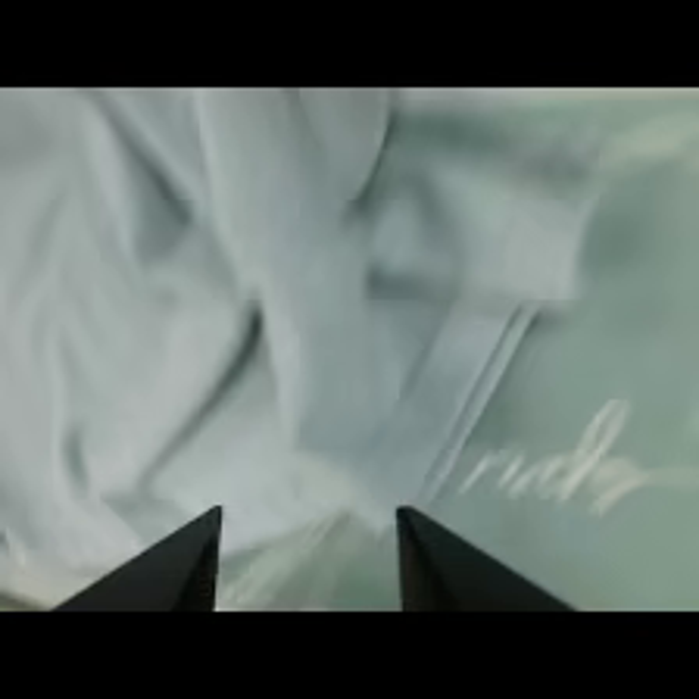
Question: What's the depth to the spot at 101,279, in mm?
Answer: 338

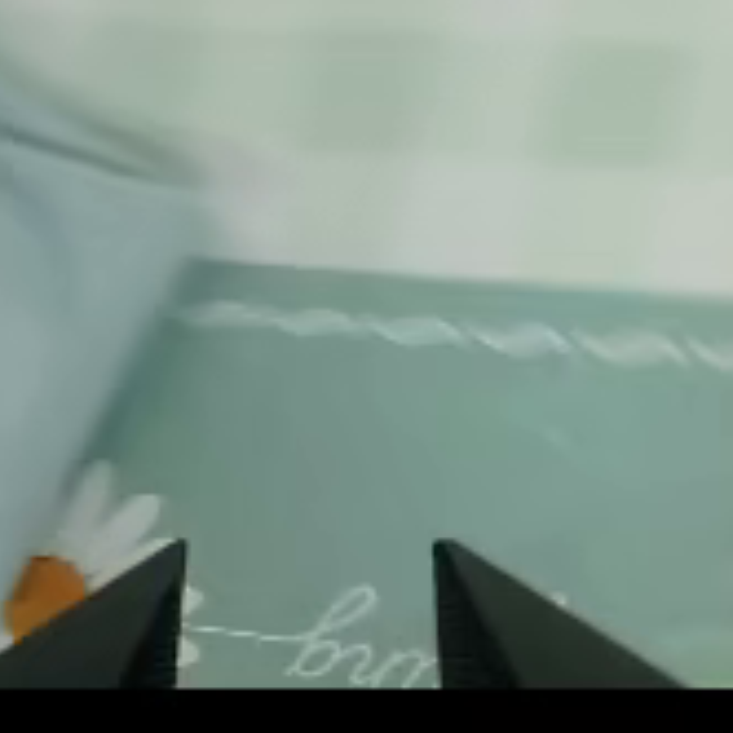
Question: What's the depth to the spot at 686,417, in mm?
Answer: 344

